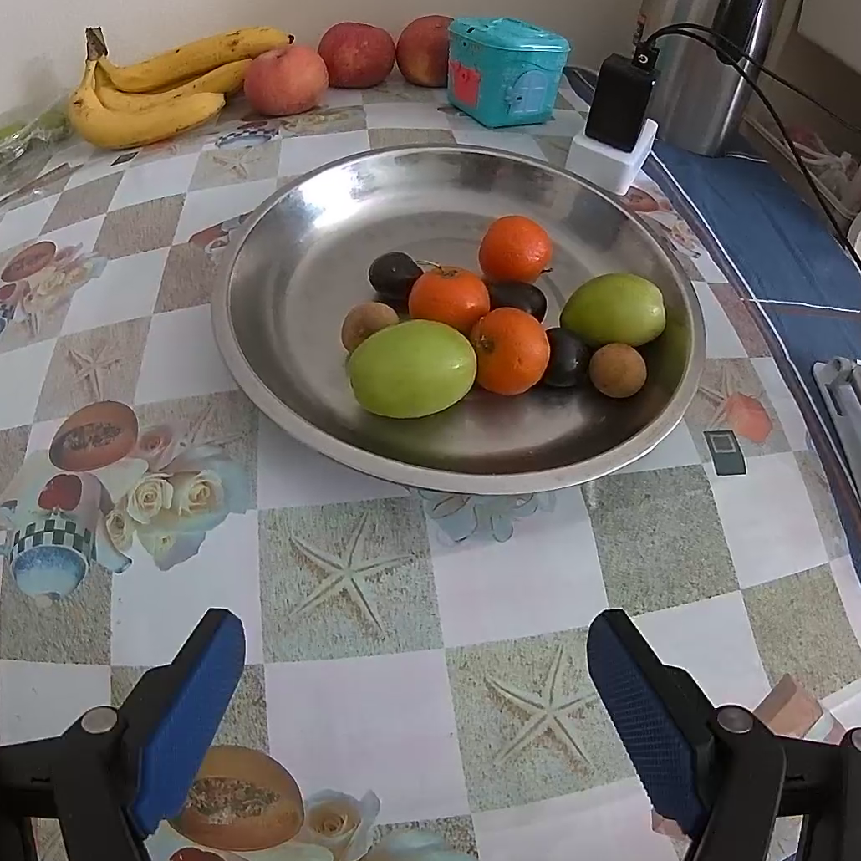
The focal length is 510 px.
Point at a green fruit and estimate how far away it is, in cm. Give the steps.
Location: (416, 366)
Endpoints: (351, 386), (474, 352)
Apparent size = √((474 − 351)² + (386 − 352)²) = 128 px
True size ≈ 5.1 cm
Depth = focal length × true size ÷ apparent size = 510 × 5.1 ÷ 128 = 20.3 cm
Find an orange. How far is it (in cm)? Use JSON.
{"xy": [509, 340], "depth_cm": 20.3}
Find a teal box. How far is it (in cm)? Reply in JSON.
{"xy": [505, 64], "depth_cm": 28.8}
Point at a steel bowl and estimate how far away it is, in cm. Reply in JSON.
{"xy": [296, 265], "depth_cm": 25.7}
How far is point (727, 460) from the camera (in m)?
0.22
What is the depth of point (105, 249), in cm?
27.9
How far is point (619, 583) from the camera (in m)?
0.19
